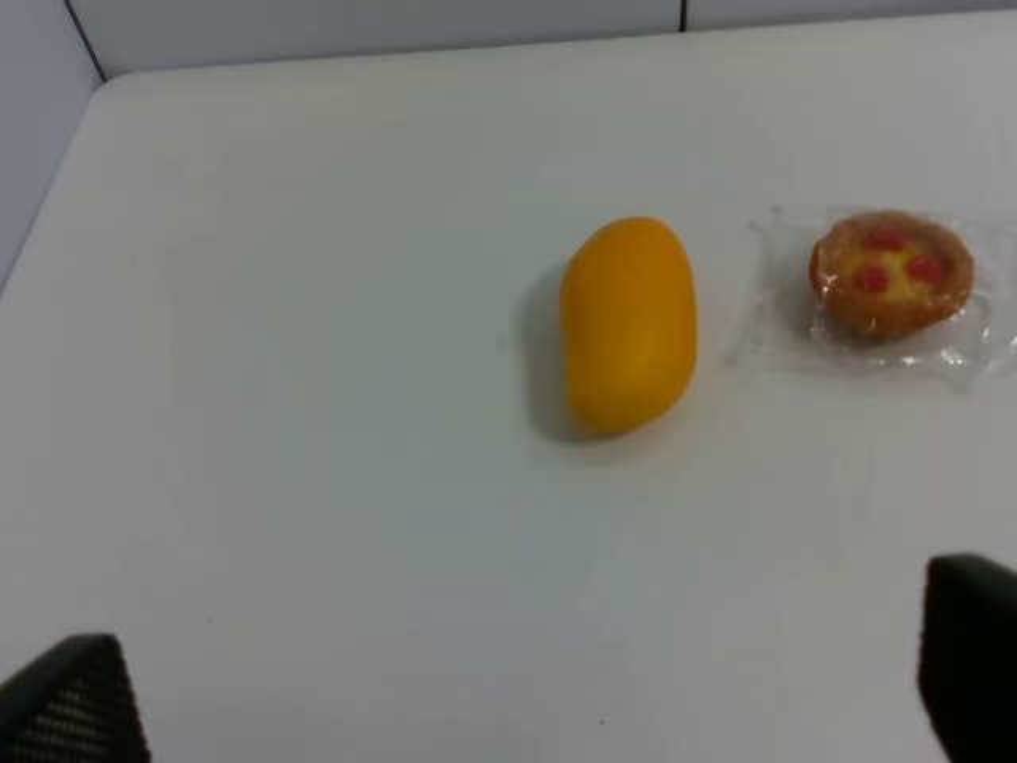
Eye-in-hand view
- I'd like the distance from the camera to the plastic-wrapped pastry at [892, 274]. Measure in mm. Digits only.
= 470
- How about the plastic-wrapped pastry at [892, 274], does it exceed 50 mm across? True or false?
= true
